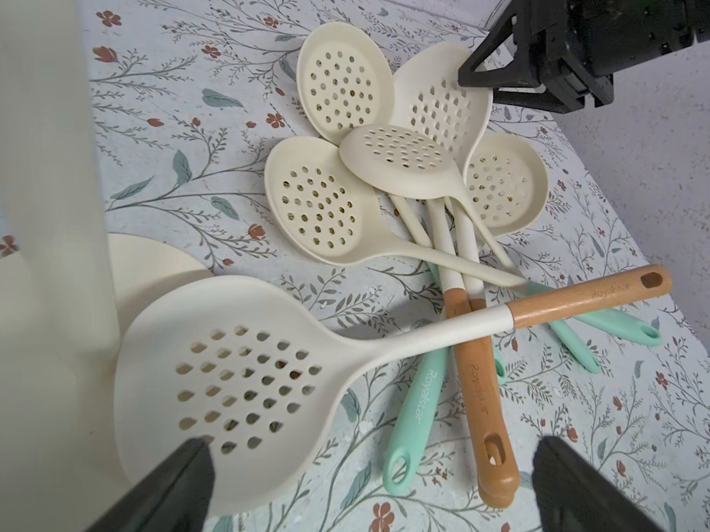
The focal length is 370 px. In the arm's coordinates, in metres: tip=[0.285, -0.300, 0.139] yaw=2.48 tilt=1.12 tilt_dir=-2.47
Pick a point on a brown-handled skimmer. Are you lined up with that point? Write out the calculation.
Brown-handled skimmer: at (245, 377)
Going straight down, the gripper lands at: (279, 484)
Gap right in the picture ≈ -0.022 m
Gap up in the picture ≈ 0.048 m
Picture right, in the arm's axes = (cos(yaw), sin(yaw)) = (cos(2.48), sin(2.48)) = (-0.789, 0.614)
Picture up, in the arm's axes = (-sin(yaw), cos(yaw)) = (-0.614, -0.789)
Move = gap right × picture right + gap up × picture up = -0.022 × (-0.789, 0.614) + 0.048 × (-0.614, -0.789) = (-0.012, -0.051) m
New position = tip + move = (0.285, -0.300) + (-0.012, -0.051) = (0.273, -0.351) m
Length of the move = √((-0.012)² + (-0.051)²) = 0.052 m
Lined up (within 0.02 m)? 0.052 ≥ 0.02, so no
